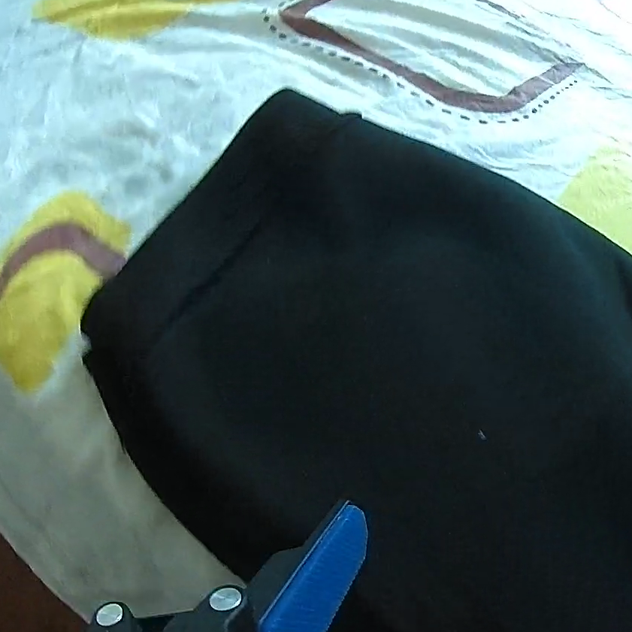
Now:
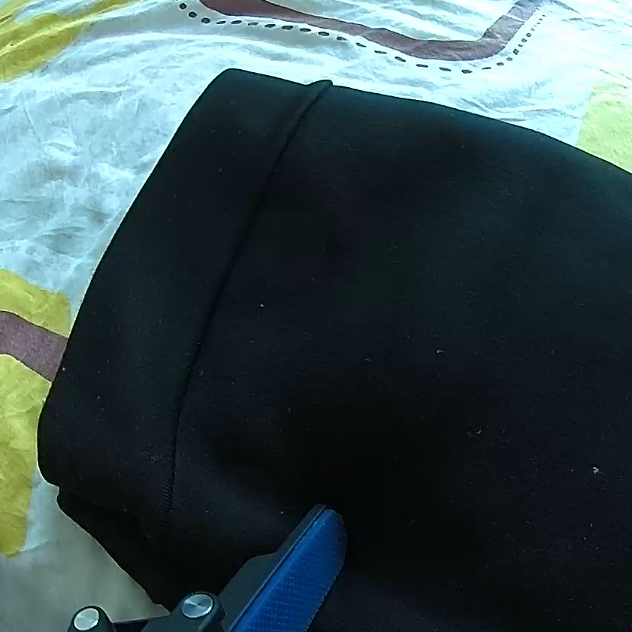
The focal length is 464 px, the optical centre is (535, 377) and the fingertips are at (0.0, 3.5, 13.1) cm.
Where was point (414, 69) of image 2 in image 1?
[439, 113]
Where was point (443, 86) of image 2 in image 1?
[456, 132]
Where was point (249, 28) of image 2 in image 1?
[314, 51]
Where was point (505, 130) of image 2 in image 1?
[488, 173]
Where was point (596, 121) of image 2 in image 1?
[585, 180]
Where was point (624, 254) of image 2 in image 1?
[559, 288]
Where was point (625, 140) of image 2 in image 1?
[609, 201]
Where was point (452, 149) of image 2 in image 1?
[438, 182]
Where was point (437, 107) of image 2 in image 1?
[439, 151]
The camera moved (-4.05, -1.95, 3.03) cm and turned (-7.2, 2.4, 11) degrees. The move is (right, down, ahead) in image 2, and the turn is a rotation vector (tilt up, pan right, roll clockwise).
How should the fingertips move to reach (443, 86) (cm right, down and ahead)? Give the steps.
In image 1: (456, 132)
Lens distortion: significant, but it mostly cancels in the depth
Corrected for the turn = (456, 132) rotated by (7.2, -2.4, -11) degrees = (374, 73)
Disparity in x = 374 - 443 = -69 px
Pixels from centre = 374 - 535 = -161 px
Depth = (focal length * move right - pixels from centre * move ahead) / disparity = (464 * (-4.05) - (-161) * 3.03) / (-69) = (-1879.2 - (-487.83)) / (-69) = -1391.37 / (-69) = 20.2 cm
Right of the camera: about -4.7 cm
Down from the camera: about -15.0 cm
Offset = (right, down, depth) - fingertips = (-4.7, -15.0, 20.2) - (0.0, 3.5, 13.1) = (-4.7, -18.5, 7.1) cm
Between the fingers? no
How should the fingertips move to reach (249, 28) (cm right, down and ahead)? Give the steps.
In image 1: (314, 51)
Lens distortion: significant, but it mostly cancels in the depth
Corrected for the turn = (314, 51) rotated by (7.2, -2.4, -11) degrees = (194, 4)
Disparity in x = 194 - 249 = -55 px
Pixels from centre = 194 - 535 = -341 px
Depth = (focal length * move right - pixels from centre * move ahead) / disparity = (464 * (-4.05) - (-341) * 3.03) / (-55) = (-1879.2 - (-1033.23)) / (-55) = -845.97 / (-55) = 15.4 cm
Right of the camera: about -15.0 cm
Down from the camera: about -18.3 cm
Offset = (right, down, depth) - fingertips = (-15.0, -18.3, 15.4) - (0.0, 3.5, 13.1) = (-15.0, -21.8, 2.3) cm
Between the fingers? no
